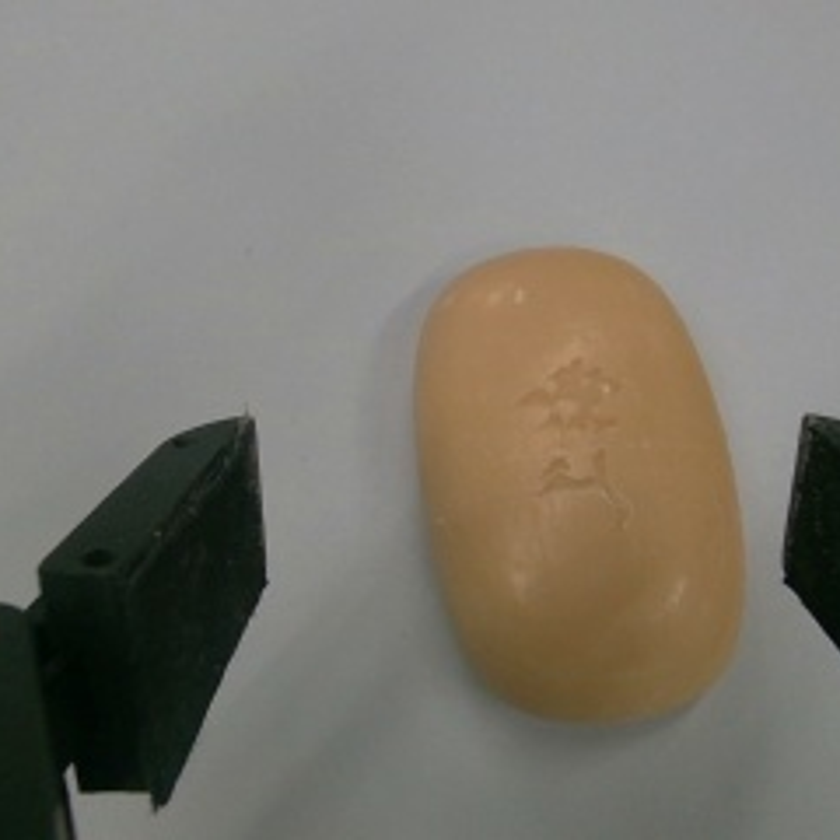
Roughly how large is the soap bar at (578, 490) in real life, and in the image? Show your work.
Real size ≈ 8.8 cm
Endpoints: (540, 251), (615, 721)
Size in pixels = √((615 - 540)² + (721 - 251)²) = 476 px
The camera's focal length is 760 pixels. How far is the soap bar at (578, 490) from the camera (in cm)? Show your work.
Depth = focal length · real size / size in pixels = 760 · 8.8 / 476 = 14.1 cm
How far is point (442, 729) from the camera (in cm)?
14.0
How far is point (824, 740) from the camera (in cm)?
13.9
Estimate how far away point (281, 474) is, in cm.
15.6
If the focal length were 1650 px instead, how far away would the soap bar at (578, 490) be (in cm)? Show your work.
Depth = focal length · real size / size in pixels = 1650 · 8.8 / 476 = 30.5 cm
